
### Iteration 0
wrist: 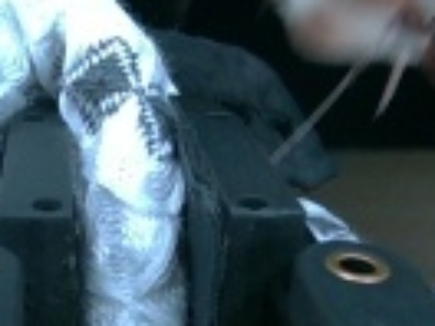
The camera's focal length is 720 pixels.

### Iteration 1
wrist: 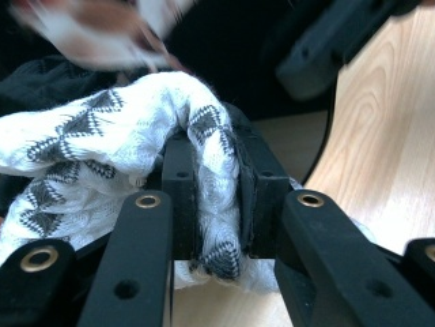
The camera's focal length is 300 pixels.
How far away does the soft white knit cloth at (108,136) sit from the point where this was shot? 0.082 metres
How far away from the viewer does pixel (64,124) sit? 0.079 metres
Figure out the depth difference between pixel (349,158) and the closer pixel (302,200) 0.160 metres
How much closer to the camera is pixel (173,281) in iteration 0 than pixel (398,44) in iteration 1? 0.219 metres
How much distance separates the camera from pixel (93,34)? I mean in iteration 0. 0.093 metres
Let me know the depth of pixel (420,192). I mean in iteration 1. 0.223 metres
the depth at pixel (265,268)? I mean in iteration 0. 0.083 metres
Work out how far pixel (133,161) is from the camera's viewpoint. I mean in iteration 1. 0.085 metres
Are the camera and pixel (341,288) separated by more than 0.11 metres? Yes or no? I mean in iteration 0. No
